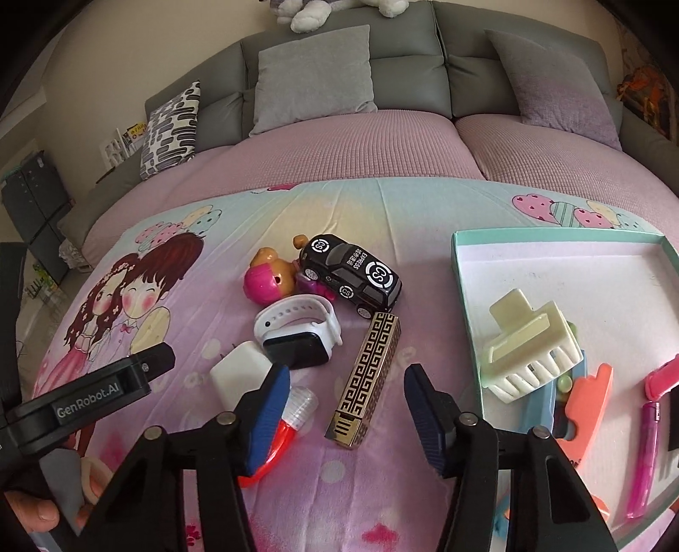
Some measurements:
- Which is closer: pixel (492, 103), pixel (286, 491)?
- pixel (286, 491)
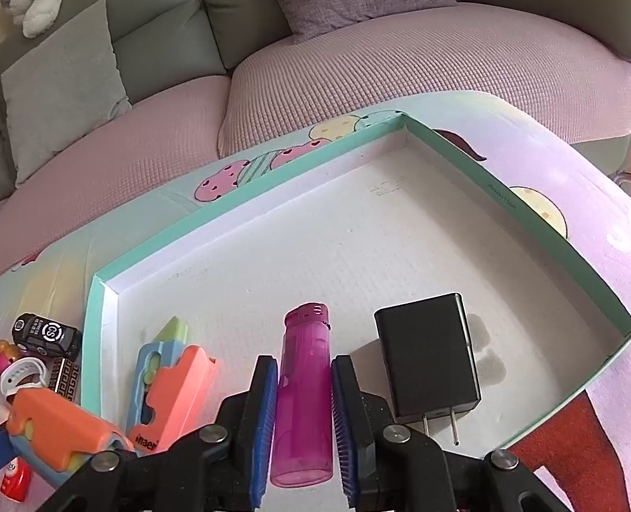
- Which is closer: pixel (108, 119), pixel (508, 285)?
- pixel (508, 285)
